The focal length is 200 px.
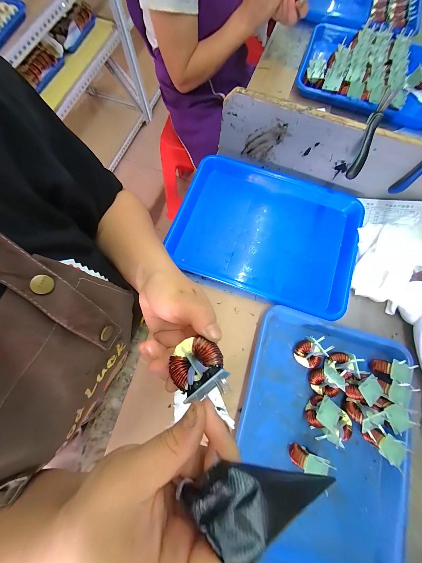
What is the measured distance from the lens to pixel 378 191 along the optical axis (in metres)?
0.381

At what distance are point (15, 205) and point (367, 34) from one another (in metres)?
0.804

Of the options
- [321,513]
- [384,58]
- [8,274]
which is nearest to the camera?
[8,274]

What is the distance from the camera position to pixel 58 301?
0.169 meters

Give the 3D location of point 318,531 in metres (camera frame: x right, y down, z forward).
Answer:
(0.149, 0.348, 0.278)

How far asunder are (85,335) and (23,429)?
8.3 cm

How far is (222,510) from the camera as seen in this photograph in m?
0.090

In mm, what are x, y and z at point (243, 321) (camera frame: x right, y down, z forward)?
(56, 69, 347)

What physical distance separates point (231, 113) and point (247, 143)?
55 millimetres

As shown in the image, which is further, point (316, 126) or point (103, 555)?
point (316, 126)

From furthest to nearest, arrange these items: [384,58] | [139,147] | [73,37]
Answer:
[139,147] > [73,37] > [384,58]

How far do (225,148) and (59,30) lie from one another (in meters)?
1.121

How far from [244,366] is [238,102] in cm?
43.3

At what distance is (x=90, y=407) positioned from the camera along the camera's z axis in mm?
231

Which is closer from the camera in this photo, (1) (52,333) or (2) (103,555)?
(2) (103,555)

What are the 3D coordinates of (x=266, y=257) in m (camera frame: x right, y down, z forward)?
(0.107, -0.047, 0.382)

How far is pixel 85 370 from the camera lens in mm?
200

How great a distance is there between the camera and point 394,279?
34.2 cm

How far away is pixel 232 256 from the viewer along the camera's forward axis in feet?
1.236

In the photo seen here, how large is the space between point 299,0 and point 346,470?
34.58 inches

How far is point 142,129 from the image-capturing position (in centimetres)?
143.2

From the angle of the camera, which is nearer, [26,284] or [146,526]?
[146,526]

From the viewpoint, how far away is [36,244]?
6.43 inches
